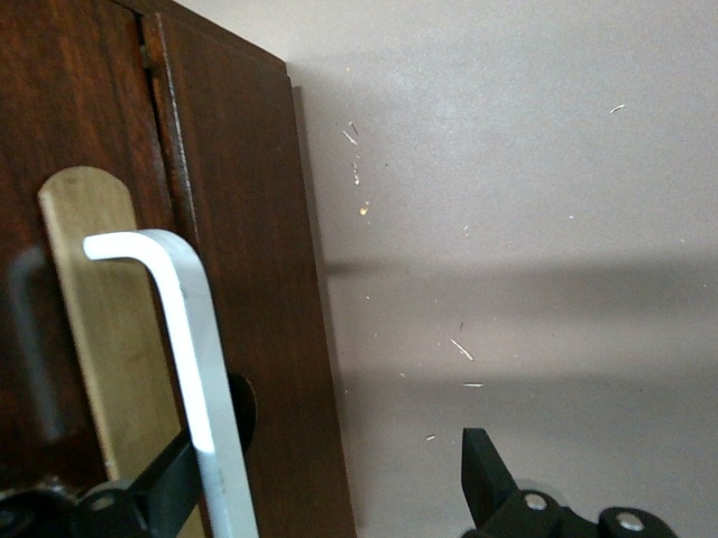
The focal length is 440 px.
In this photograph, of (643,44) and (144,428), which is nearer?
(144,428)

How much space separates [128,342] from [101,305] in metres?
0.015

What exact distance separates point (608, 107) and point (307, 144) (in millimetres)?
162

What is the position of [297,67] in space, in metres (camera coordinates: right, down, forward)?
(-0.038, -0.122, 0.256)

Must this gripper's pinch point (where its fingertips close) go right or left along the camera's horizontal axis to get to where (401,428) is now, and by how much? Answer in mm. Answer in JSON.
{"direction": "right", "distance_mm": 35}

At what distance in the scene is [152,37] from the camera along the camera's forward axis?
6.18 inches

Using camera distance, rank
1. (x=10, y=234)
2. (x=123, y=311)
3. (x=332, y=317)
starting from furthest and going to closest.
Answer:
(x=332, y=317), (x=123, y=311), (x=10, y=234)

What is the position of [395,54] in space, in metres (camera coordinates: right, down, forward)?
(0.018, -0.120, 0.237)

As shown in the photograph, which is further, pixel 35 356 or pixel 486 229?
pixel 486 229

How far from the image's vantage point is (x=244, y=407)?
17.3 centimetres

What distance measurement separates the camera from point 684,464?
9.07 inches

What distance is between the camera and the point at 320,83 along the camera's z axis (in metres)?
0.254

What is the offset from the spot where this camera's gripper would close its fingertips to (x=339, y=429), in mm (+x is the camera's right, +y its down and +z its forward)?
(-5, 43, 127)

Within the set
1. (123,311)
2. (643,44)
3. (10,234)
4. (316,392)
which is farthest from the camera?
(316,392)

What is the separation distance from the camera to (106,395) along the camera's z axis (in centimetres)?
12.9

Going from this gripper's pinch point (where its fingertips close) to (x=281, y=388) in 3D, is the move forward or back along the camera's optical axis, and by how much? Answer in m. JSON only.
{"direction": "forward", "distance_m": 0.056}

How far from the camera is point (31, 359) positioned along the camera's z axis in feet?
0.372

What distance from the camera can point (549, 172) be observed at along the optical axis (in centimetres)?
22.4

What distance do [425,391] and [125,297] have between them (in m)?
0.188

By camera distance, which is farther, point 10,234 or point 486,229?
point 486,229

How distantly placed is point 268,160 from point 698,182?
208 millimetres

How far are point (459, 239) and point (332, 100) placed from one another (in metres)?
0.109

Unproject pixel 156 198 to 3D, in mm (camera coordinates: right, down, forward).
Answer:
(-75, -27, 157)

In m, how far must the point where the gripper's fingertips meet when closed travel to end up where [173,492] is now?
0.059

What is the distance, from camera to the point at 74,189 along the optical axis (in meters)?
0.126

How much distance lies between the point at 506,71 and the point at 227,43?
5.41 inches

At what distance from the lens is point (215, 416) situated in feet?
0.432
